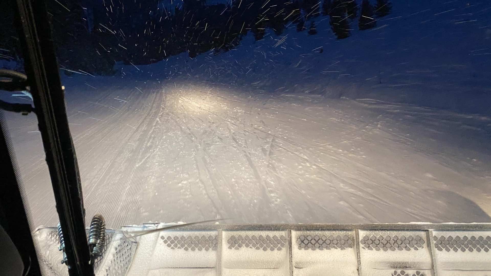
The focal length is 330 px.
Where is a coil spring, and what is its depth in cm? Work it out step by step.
Position in the image: (62, 244)
Edges: (58, 222), (67, 264)
Size in the image = √((67 - 58)² + (264 - 222)²) = 43 px
Physical size ≈ 25.0 cm
Distance from the camera = focal length × physical size / size in the image = 330 × 25.0 / 43 = 191.9 cm
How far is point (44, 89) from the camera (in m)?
1.67
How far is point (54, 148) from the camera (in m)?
1.72
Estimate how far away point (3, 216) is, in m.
1.78
